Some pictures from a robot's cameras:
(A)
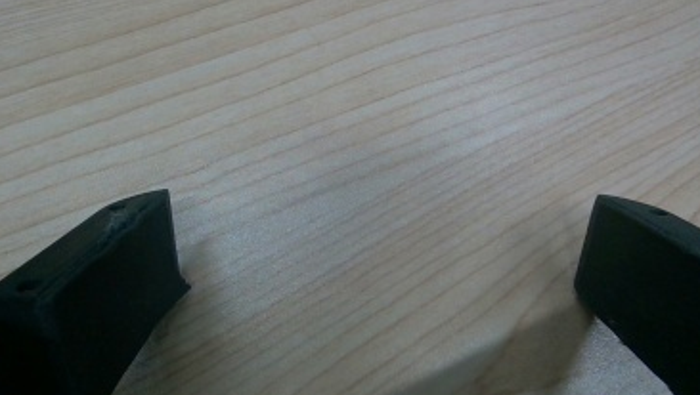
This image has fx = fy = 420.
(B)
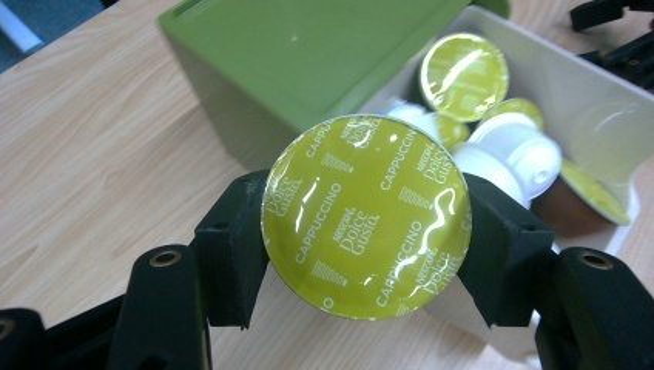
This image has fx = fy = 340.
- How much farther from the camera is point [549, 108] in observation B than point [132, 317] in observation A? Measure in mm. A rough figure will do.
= 134
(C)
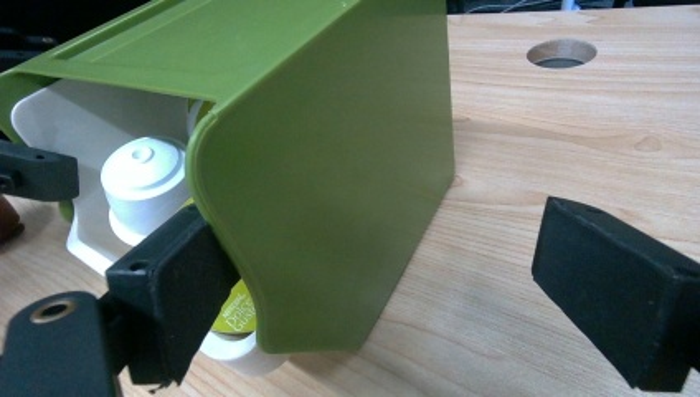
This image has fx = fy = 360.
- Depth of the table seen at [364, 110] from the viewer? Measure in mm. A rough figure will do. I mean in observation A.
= 118
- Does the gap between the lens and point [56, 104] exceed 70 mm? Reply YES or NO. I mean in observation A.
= YES
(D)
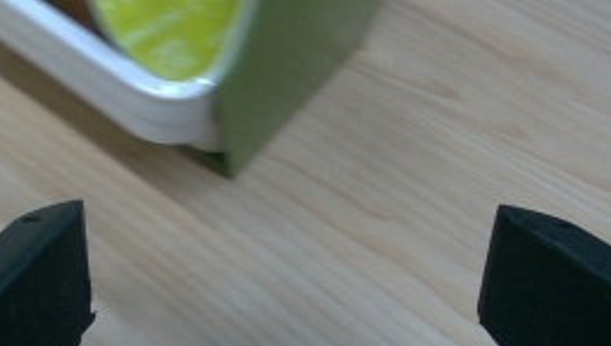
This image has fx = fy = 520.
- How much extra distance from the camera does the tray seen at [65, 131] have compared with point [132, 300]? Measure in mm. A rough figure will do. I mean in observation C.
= 101
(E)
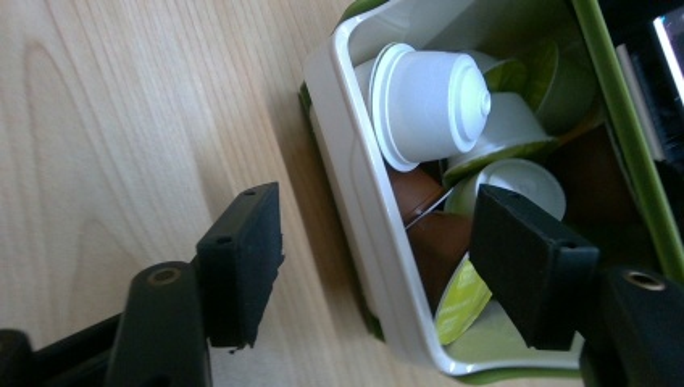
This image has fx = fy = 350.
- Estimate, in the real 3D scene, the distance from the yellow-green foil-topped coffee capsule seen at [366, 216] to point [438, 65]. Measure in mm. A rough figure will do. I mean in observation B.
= 156
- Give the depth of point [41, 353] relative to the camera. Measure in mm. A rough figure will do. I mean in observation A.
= 54
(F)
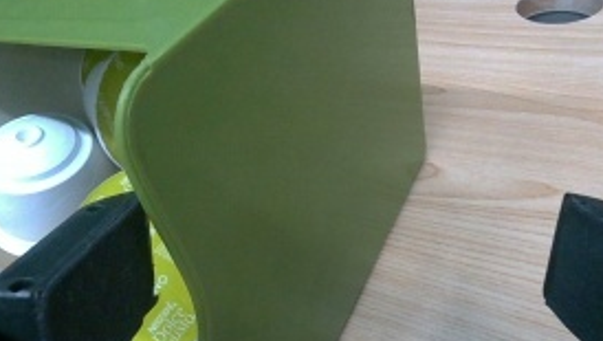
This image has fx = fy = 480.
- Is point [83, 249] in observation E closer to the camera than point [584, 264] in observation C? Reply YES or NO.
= NO
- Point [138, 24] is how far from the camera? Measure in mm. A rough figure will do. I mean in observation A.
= 129
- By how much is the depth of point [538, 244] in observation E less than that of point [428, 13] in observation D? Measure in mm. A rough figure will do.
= 239
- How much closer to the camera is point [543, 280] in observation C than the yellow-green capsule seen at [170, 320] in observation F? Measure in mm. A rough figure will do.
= 24
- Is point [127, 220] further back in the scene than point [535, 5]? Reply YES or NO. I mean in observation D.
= NO
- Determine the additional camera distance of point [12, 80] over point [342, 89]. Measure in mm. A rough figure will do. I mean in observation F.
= 40
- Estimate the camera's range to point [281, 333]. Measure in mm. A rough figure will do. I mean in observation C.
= 103
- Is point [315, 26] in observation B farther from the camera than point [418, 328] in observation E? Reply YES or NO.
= YES
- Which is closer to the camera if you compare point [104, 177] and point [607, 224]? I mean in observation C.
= point [607, 224]
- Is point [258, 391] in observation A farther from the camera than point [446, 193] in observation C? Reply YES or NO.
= NO
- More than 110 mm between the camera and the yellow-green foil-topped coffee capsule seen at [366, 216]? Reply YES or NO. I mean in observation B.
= NO
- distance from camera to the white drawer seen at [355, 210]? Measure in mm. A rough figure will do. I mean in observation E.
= 137
